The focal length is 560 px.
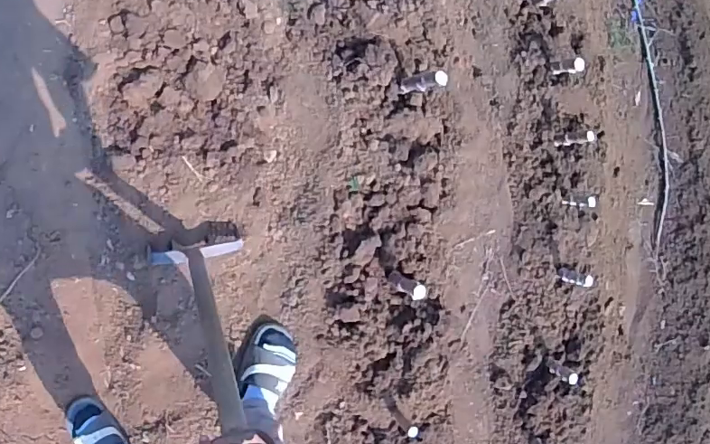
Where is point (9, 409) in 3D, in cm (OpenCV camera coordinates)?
(-77.1, 41.1, 101.9)

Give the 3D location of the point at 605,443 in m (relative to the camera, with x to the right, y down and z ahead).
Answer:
(0.893, 0.651, 1.634)

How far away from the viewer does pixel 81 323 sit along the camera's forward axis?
109.3 cm

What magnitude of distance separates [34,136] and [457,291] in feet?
3.34

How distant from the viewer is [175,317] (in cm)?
112.7

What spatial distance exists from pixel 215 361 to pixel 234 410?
10.9 cm

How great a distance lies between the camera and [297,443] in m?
1.28

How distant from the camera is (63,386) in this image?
3.506ft

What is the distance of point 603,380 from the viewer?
151.7 cm

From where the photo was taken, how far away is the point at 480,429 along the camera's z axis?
1.36 meters

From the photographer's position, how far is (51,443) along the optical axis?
1064 millimetres

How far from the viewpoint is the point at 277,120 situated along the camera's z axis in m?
1.18

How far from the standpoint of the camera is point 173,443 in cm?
112.6

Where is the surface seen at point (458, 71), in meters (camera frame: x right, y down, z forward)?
(0.260, -0.356, 1.275)
